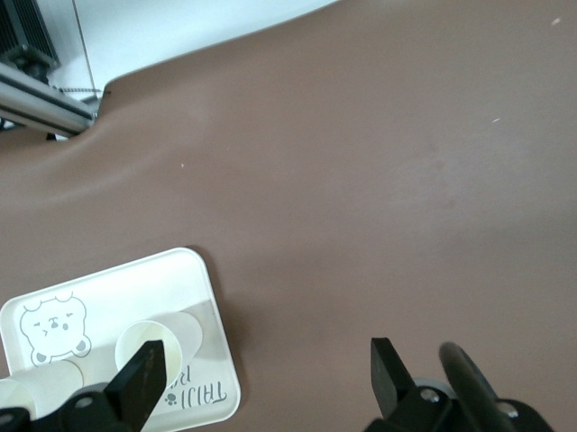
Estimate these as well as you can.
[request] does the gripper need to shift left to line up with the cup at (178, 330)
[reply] Yes.
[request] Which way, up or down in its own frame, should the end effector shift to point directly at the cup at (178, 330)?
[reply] down
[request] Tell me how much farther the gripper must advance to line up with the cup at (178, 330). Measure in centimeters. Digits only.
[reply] 21.5
